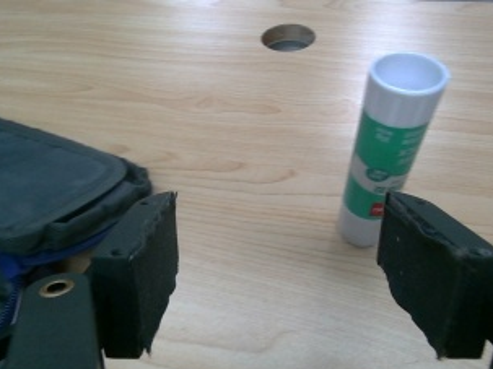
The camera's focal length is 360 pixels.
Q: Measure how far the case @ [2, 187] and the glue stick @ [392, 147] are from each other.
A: 18.9 centimeters
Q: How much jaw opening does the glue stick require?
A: 2.4 centimeters
